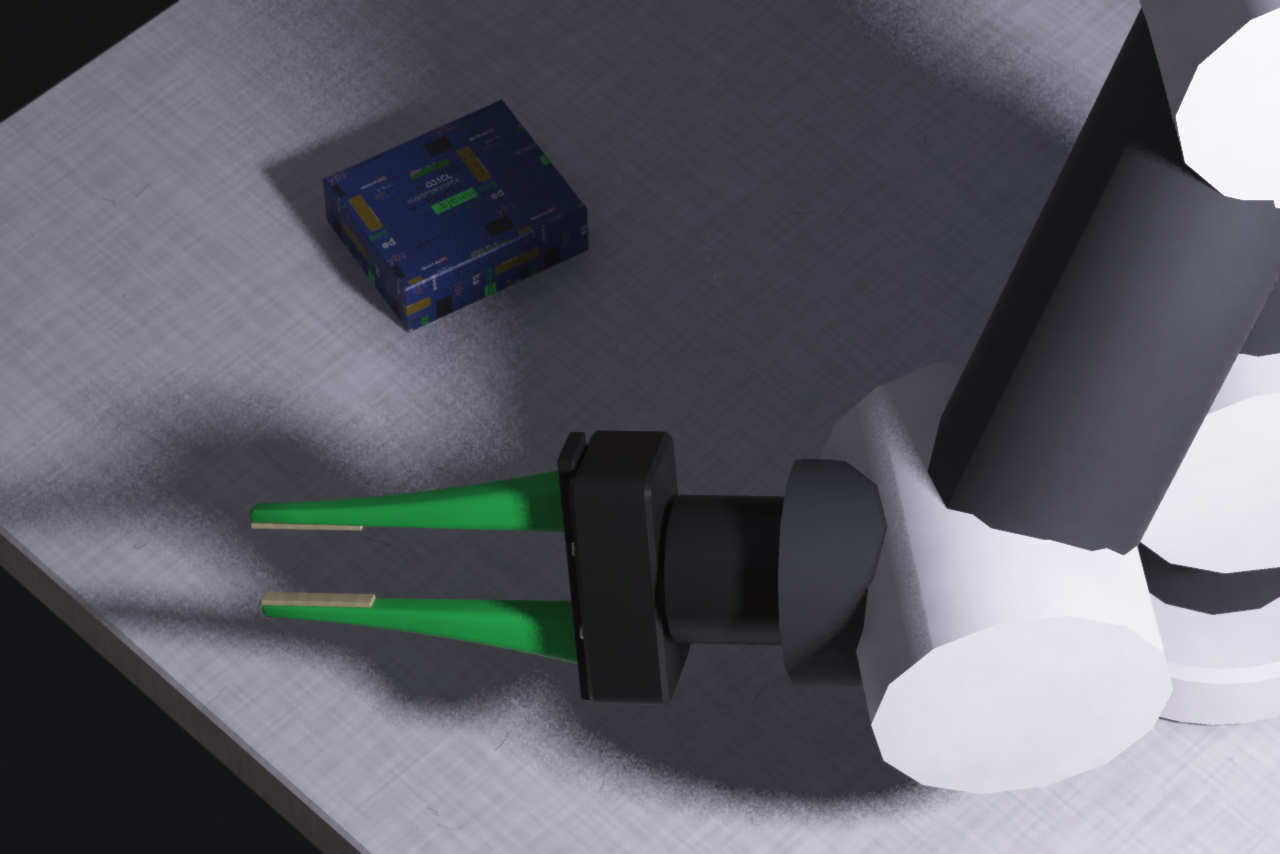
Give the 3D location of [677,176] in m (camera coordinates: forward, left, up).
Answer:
(1.883, -0.016, 0.105)

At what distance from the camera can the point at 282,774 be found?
66.98 inches

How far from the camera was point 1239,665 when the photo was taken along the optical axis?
168.4cm

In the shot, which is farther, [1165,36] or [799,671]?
[799,671]

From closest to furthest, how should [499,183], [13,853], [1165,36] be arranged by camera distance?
[1165,36] → [499,183] → [13,853]

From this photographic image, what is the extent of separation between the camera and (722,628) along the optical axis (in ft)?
5.26

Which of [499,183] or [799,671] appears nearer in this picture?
[799,671]

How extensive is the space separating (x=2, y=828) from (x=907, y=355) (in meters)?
0.92

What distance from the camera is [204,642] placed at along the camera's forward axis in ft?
5.71

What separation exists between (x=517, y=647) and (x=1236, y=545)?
26.4cm

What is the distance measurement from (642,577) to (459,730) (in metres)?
0.15

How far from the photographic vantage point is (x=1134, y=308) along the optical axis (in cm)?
150.2

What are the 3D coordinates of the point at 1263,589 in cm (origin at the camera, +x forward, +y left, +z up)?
(169.0, -23.4, -6.1)

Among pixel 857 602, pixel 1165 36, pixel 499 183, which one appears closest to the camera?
pixel 1165 36

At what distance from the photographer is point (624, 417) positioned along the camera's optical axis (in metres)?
1.80

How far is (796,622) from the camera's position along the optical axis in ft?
5.17

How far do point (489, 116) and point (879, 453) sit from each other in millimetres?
346

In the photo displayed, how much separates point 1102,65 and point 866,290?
0.16m

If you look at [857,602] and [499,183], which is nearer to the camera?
[857,602]

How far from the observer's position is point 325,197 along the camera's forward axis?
73.11 inches

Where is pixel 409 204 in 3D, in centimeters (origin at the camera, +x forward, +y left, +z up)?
(183.9, 9.4, 9.1)

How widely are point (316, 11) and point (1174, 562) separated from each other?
50.8 centimetres

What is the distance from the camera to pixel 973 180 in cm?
188.0
